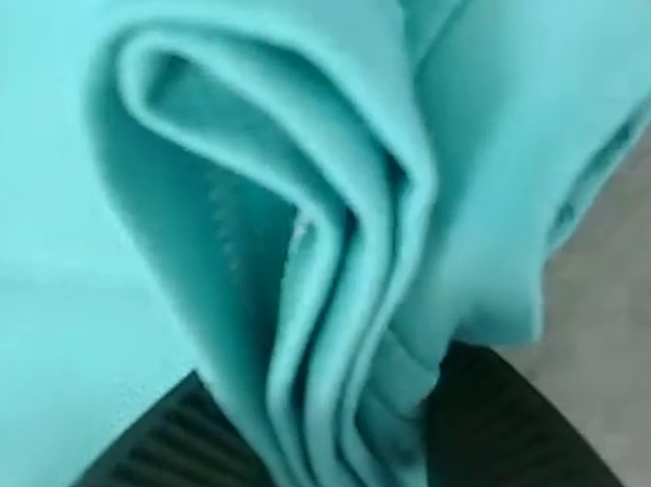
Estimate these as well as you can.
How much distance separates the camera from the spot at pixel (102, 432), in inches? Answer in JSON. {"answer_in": 6}
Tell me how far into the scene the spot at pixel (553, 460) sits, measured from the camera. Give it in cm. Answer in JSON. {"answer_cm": 9}
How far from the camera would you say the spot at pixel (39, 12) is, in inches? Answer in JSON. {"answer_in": 5}
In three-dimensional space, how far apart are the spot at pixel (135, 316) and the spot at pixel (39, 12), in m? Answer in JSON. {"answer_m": 0.06}
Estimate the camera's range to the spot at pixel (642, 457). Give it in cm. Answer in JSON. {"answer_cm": 17}
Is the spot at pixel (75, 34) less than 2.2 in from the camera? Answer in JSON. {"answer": false}
